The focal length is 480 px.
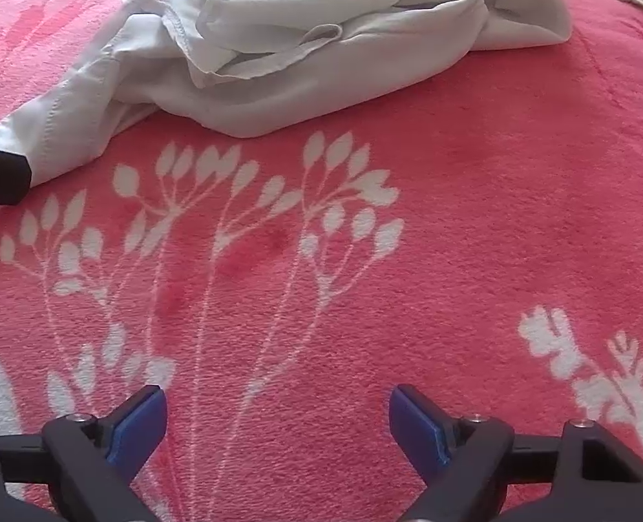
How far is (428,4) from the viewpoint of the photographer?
0.825ft

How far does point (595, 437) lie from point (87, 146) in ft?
0.807

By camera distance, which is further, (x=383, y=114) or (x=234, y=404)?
(x=383, y=114)

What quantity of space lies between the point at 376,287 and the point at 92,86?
174 millimetres

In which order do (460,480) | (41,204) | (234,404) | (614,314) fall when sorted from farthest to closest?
(41,204) → (614,314) → (234,404) → (460,480)

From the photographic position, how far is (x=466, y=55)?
0.942ft

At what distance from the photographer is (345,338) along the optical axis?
0.189 meters

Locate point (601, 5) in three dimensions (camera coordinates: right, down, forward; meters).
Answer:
(0.285, -0.256, 0.374)

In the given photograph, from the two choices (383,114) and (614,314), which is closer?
(614,314)

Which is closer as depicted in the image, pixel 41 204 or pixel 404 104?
pixel 41 204

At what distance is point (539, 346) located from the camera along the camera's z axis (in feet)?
0.618

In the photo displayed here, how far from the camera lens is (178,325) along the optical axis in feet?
0.625

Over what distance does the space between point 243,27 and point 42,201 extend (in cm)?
14.2

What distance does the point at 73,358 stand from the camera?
0.182 m

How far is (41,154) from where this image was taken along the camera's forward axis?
214 millimetres

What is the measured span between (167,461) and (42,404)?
6.1cm

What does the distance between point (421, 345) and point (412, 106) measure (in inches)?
5.50

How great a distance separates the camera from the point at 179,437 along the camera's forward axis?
0.167m

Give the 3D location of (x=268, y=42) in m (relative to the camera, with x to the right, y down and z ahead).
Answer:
(-0.026, -0.116, 0.237)

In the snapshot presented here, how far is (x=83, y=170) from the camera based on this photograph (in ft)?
0.771

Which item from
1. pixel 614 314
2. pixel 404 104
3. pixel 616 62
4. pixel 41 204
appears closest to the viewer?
pixel 614 314

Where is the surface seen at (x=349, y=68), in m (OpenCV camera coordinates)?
(0.016, -0.098, 0.232)

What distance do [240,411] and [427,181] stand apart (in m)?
0.139
